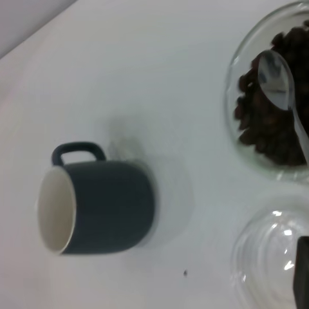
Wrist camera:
[request] Not the length, the width: how wide is the grey cup at (98,206)? A rough figure will do.
[reply] 112 mm
[request] Of the two, the grey cup at (98,206) and the spoon at (285,90), which is closest to the camera?
[reply] The spoon
[request] In three-dimensional space, how far apart are the spoon at (285,90) and the grey cup at (98,206)? A rough figure will do.
[reply] 199 mm
